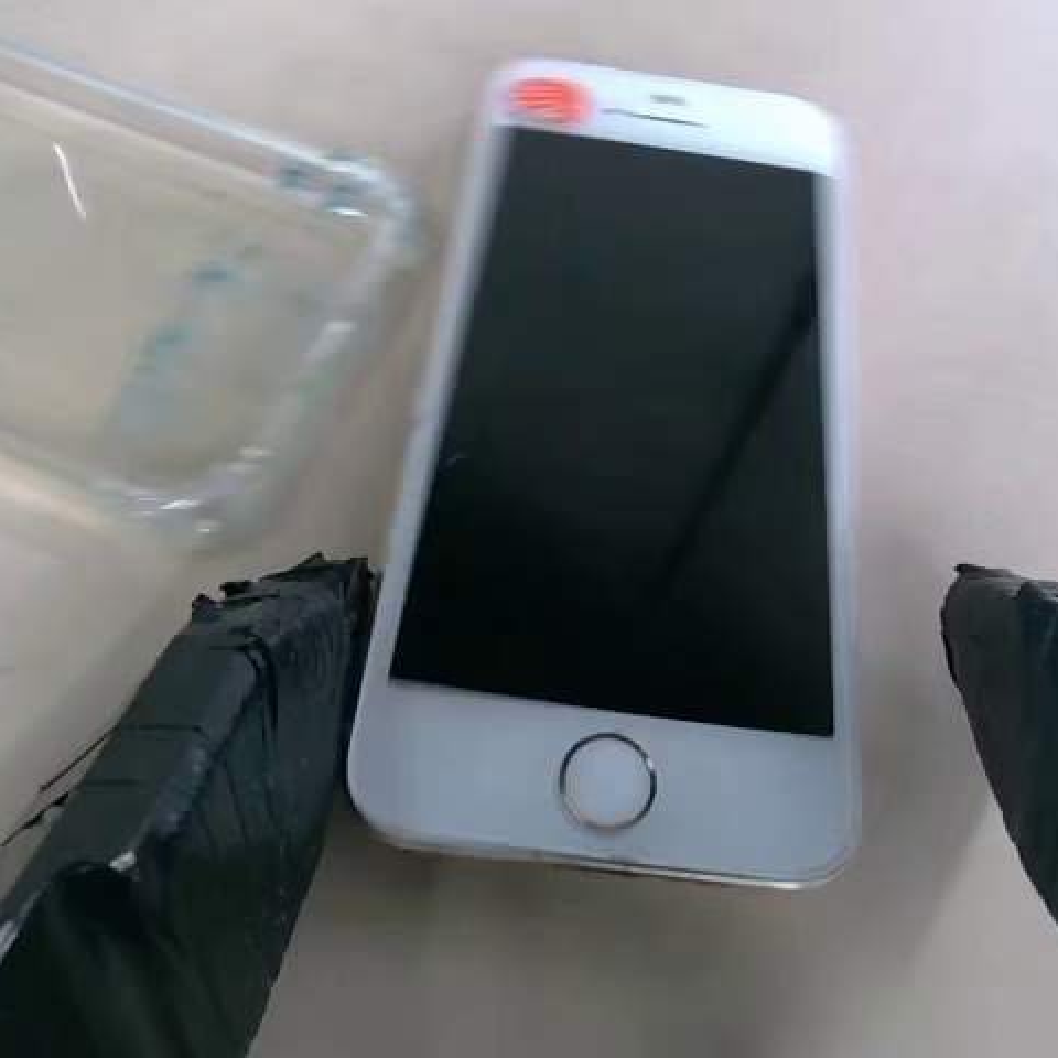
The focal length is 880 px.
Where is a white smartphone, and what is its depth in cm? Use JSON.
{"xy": [611, 666], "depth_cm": 9.2}
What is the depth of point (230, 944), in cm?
6.4
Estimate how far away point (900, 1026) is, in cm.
8.8
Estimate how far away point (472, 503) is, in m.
0.098
